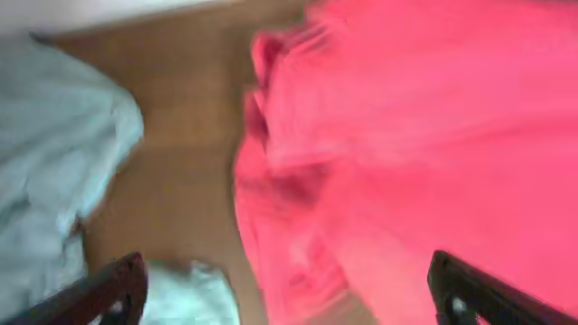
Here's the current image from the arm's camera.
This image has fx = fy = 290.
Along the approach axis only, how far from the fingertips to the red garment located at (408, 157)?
About 0.176m, forward only.
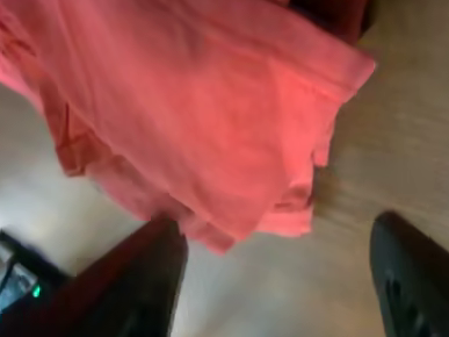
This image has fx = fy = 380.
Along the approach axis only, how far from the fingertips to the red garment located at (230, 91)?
About 0.051m, forward only.
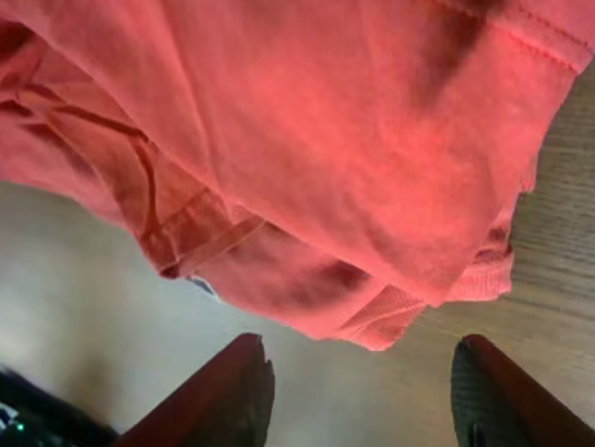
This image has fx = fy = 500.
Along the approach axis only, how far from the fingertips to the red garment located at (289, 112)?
About 0.069m, forward only.
